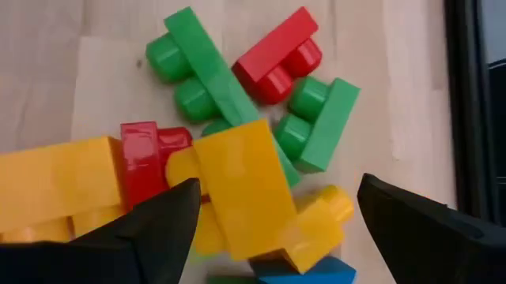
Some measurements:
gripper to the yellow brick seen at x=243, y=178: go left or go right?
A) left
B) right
A
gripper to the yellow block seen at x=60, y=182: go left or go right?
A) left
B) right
A
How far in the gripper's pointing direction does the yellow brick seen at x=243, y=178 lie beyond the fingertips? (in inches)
0.5 in
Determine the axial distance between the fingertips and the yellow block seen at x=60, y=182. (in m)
0.017 m
